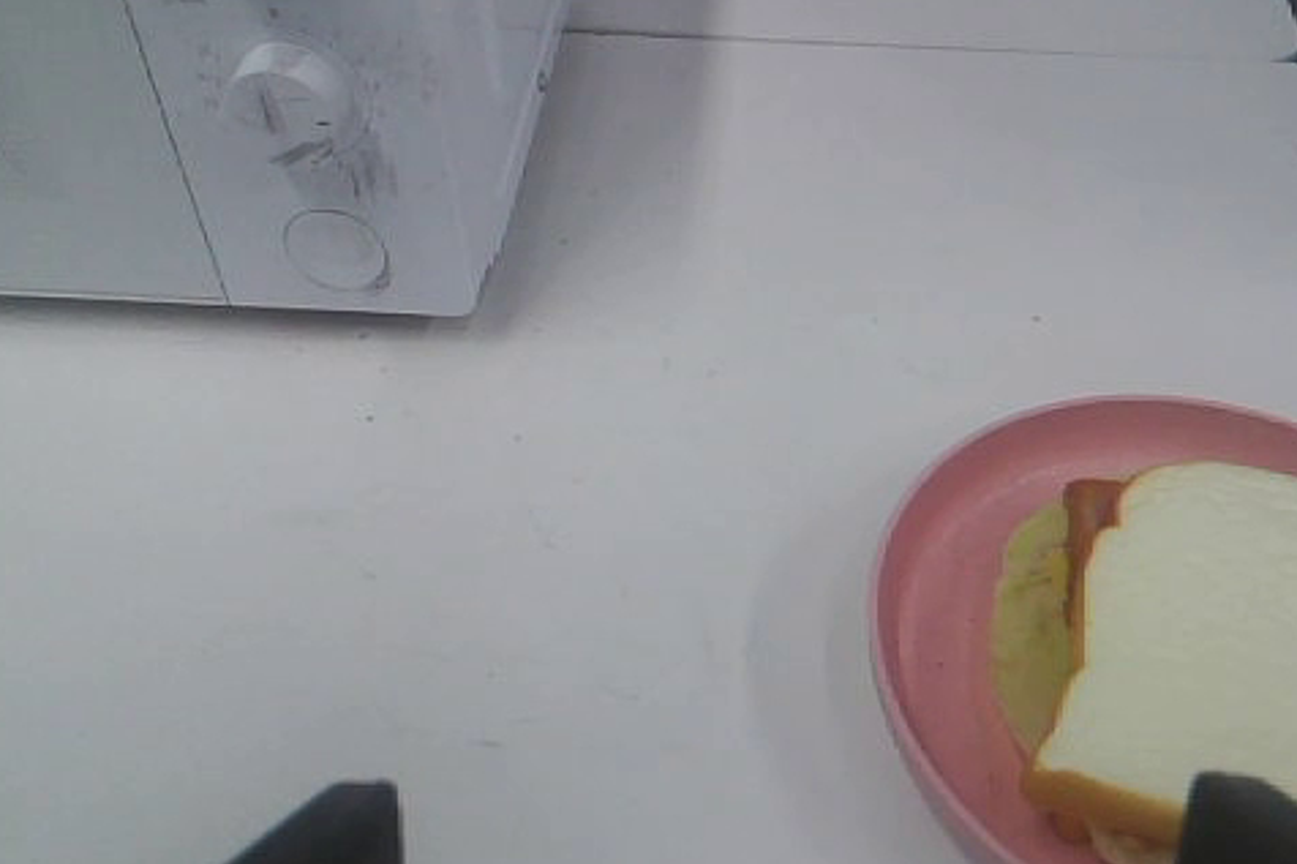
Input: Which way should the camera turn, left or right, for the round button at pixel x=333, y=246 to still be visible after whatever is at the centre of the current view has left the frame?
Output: Left.
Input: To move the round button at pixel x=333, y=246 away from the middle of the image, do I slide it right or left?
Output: Left.
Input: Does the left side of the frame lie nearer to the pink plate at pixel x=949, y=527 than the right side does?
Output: No.
